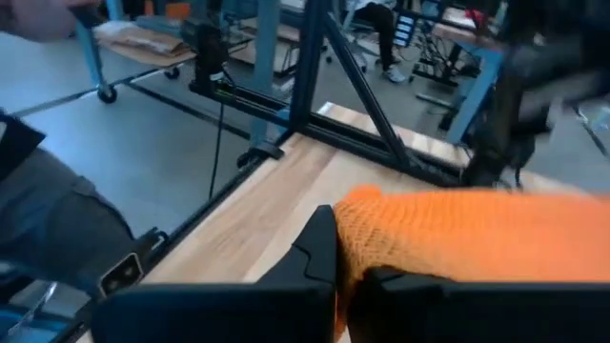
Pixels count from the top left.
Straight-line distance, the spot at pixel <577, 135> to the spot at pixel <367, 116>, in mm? 3139mm
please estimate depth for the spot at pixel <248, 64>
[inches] 70.9in
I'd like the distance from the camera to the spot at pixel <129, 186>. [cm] 150.2cm
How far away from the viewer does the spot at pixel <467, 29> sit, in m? 1.748m
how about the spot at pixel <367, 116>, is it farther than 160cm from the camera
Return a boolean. False
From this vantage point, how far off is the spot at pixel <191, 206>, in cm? 146.3cm
